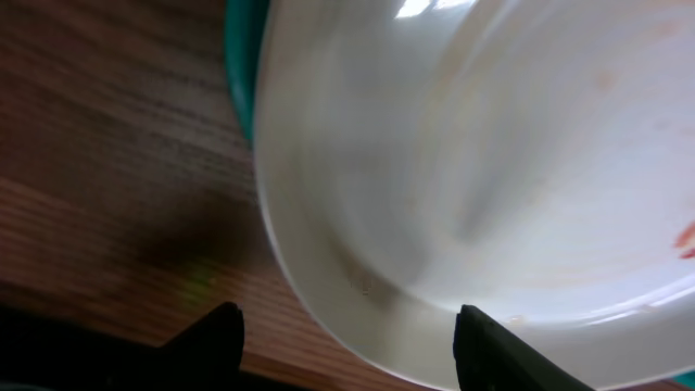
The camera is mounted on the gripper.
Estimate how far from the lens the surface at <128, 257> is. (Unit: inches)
approx. 5.7 in
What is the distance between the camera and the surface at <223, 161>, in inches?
approx. 4.6 in
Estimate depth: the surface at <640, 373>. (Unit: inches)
approx. 5.5 in
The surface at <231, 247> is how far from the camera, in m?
approx. 0.143 m
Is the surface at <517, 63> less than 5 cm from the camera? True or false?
false
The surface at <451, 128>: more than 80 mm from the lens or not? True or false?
true
